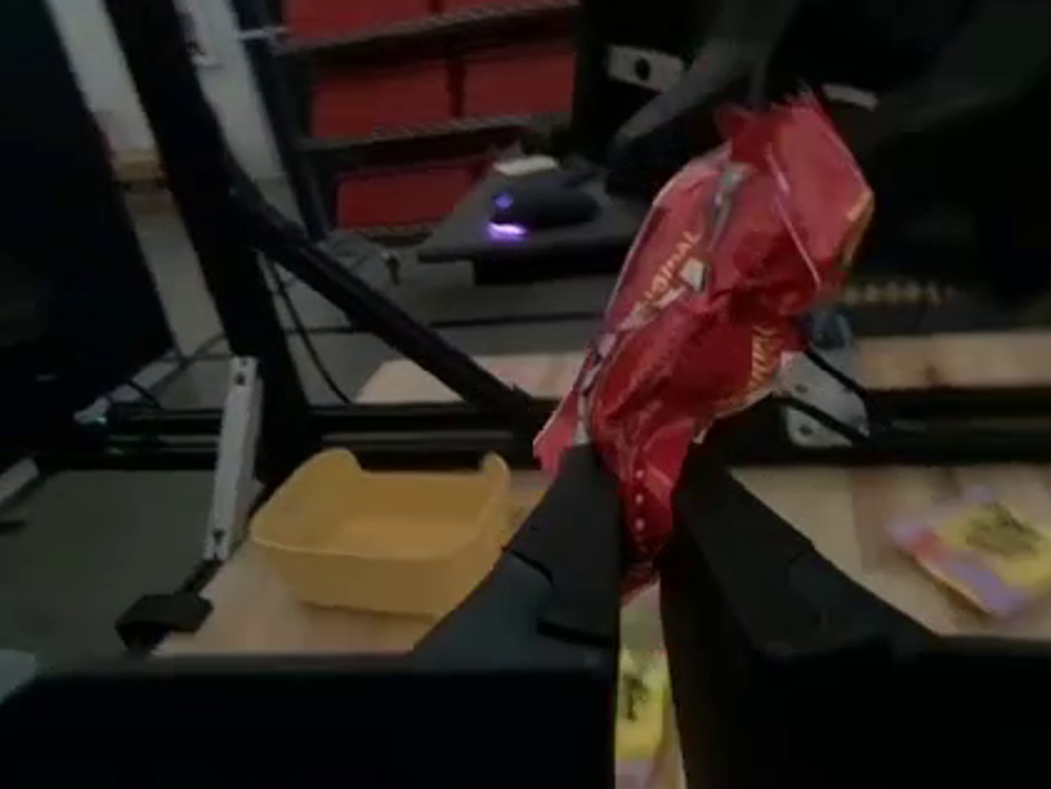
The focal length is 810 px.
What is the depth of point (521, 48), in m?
2.56
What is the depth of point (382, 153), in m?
2.86
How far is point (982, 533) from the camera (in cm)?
46.3
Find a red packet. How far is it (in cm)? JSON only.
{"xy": [638, 486], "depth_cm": 9.3}
